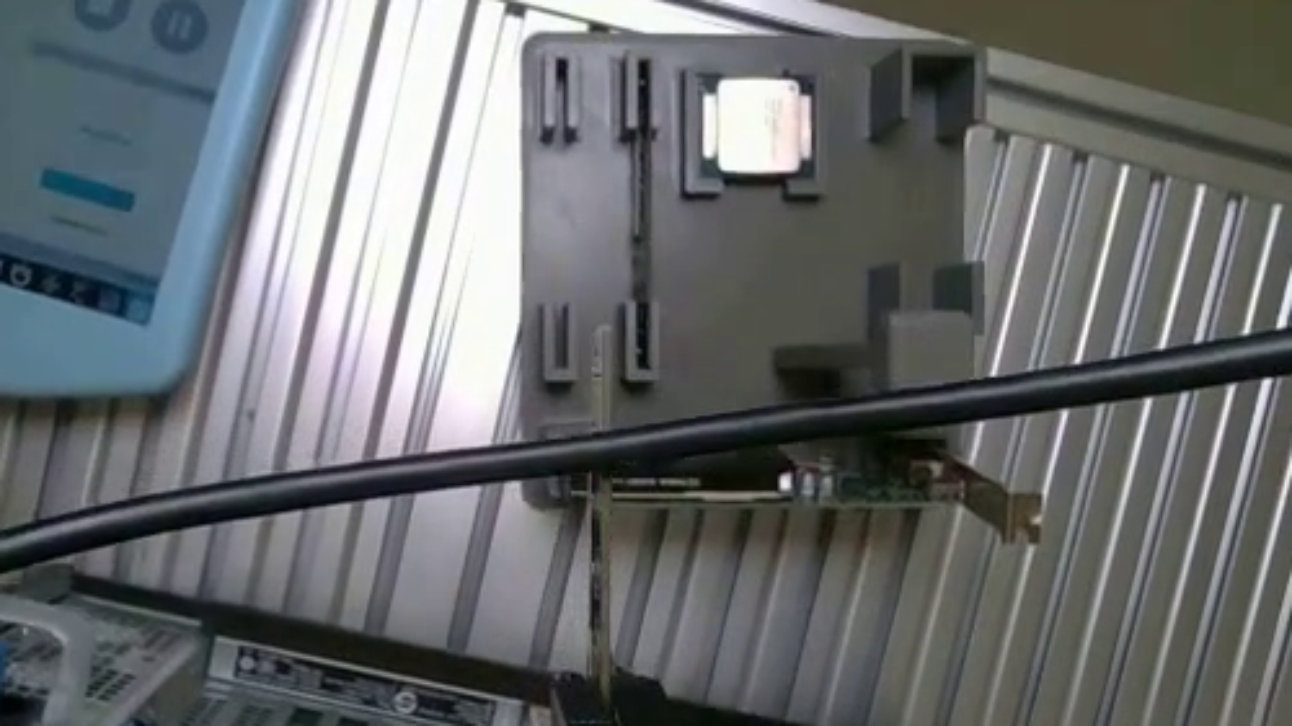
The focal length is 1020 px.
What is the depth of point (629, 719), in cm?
14.2
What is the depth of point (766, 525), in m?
0.486
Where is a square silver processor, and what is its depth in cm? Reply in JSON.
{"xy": [755, 120], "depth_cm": 45.6}
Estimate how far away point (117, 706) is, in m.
0.352
